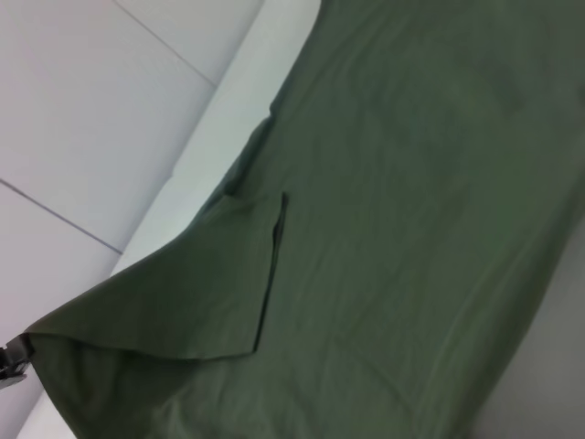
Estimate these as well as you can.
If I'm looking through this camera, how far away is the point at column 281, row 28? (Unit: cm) around 97.6 cm
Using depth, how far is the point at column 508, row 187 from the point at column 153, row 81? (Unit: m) around 0.854 m
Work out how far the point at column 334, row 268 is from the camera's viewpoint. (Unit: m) around 0.428 m
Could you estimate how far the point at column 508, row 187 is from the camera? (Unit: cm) around 33.6 cm
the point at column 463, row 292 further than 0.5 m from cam no
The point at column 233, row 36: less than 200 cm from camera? yes
